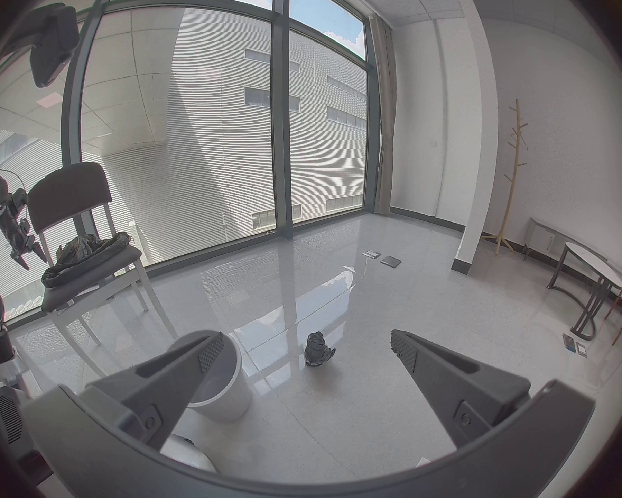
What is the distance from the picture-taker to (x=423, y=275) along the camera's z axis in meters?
1.034

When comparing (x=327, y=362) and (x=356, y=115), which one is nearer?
(x=327, y=362)

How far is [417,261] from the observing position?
118.7 cm

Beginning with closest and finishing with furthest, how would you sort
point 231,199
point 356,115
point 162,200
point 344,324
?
point 344,324, point 162,200, point 231,199, point 356,115

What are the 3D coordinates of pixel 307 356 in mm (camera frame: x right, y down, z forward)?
(-10, 356, 536)

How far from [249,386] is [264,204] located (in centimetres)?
130.5

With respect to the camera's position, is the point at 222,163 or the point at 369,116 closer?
the point at 222,163

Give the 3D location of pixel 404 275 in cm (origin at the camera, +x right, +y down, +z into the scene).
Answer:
(58.6, 16.9, 103.7)

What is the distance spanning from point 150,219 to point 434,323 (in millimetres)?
1714

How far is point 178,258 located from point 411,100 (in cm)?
290.2

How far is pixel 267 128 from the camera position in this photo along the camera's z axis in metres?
1.233

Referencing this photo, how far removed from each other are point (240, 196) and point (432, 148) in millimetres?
2196

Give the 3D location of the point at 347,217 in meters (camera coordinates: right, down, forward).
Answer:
(0.436, -0.377, 2.100)

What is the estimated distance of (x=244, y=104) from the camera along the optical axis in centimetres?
104.2

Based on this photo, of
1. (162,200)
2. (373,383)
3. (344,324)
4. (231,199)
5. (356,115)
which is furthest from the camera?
(356,115)

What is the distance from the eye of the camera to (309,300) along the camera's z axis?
0.863 m

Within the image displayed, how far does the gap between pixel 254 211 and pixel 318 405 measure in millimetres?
1353

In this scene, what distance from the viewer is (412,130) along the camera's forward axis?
5.808 feet

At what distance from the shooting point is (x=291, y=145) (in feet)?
4.563

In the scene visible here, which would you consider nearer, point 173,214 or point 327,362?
point 327,362

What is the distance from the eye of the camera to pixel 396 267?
3.675ft

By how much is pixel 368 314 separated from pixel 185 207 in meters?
1.294

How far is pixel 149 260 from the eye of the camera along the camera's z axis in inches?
37.81
